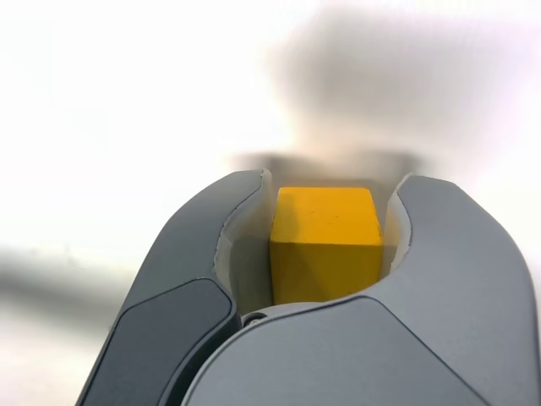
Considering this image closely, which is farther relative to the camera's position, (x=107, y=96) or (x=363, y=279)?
(x=107, y=96)

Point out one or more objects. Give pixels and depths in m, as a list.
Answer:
- yellow cube [328,245]: 0.114 m

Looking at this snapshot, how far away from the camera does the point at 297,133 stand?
0.156 metres

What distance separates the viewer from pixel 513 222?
0.545ft

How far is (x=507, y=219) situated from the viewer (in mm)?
166

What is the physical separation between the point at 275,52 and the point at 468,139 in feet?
0.308

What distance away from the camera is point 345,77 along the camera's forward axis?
14.0 cm

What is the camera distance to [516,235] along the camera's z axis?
17.0 centimetres

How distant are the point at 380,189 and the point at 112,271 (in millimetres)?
182

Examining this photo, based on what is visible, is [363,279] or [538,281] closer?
[363,279]

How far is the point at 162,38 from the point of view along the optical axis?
5.53 inches

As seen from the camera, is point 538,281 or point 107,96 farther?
point 538,281

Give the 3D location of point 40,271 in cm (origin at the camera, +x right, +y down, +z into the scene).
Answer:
(-16.4, 4.9, 23.5)

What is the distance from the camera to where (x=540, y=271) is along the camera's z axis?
18.0cm

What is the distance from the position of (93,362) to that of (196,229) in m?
0.281

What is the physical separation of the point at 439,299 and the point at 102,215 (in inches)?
7.51

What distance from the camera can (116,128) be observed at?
0.545 feet

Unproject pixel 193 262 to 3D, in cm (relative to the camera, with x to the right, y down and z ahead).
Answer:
(-1.8, 1.4, 8.0)
